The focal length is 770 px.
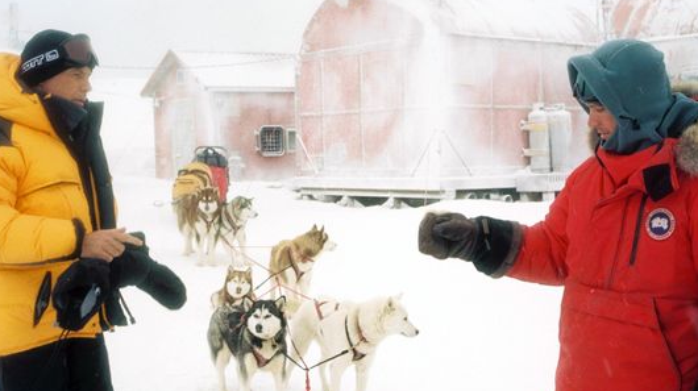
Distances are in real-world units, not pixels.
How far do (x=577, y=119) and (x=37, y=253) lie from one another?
606 inches

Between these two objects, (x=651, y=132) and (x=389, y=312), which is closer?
(x=651, y=132)

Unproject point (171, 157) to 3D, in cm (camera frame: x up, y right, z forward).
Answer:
(129, -594, 2603)

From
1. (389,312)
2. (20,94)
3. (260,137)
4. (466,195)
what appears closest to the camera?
(20,94)

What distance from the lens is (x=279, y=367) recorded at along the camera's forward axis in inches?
170

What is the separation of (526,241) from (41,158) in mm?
1517

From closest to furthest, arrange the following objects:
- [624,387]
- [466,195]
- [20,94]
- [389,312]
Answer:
[624,387]
[20,94]
[389,312]
[466,195]

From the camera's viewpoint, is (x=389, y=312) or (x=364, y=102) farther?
(x=364, y=102)

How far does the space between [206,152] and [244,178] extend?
11518 mm

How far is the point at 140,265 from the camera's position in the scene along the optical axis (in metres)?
2.38

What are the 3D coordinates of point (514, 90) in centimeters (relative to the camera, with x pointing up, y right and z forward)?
(209, 329, 1518)

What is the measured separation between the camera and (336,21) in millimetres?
16009

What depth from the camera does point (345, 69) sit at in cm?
1587

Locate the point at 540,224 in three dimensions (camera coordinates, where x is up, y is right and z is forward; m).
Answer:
(-0.09, 0.61, 2.42)

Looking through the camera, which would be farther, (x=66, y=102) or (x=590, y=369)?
(x=66, y=102)

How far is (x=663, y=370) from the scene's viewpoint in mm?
1922

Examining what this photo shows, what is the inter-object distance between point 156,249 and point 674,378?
904cm

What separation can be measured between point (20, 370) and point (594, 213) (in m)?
1.74

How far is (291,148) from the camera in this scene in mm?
25045

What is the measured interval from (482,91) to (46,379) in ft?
42.7

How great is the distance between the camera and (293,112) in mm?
24833

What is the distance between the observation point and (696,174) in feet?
6.18

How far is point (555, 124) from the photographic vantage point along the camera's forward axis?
14.7m
